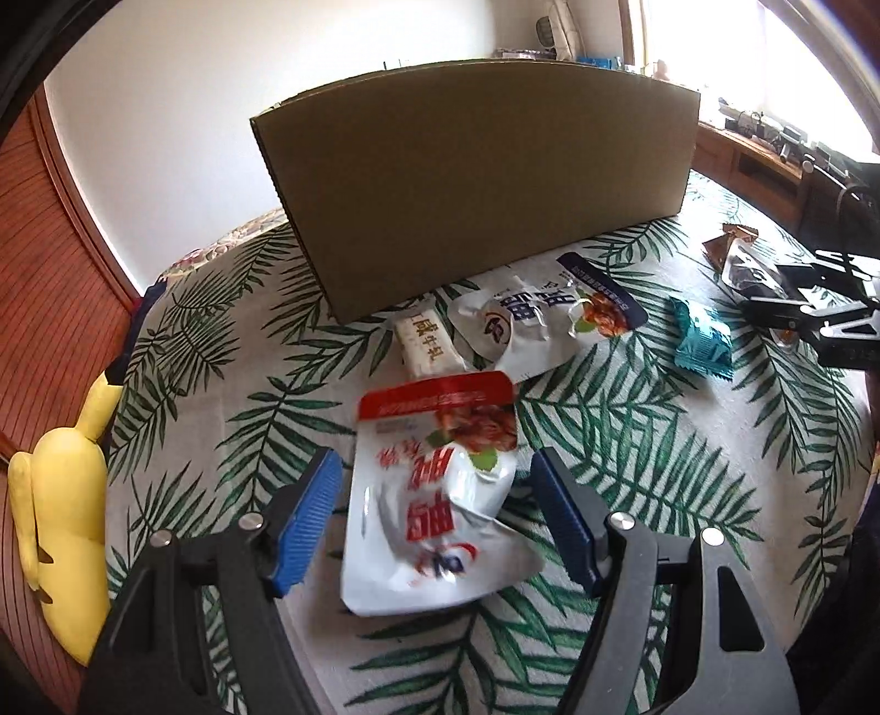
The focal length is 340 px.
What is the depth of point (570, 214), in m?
0.183
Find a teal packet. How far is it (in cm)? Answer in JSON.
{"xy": [704, 341], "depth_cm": 12.4}
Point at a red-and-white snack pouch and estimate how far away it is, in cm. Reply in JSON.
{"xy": [435, 490], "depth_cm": 10.3}
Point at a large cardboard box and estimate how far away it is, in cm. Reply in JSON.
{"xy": [473, 182], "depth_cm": 14.6}
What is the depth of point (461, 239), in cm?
17.0
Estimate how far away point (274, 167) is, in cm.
10.6
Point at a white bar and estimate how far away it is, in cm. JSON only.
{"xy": [427, 344], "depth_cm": 14.6}
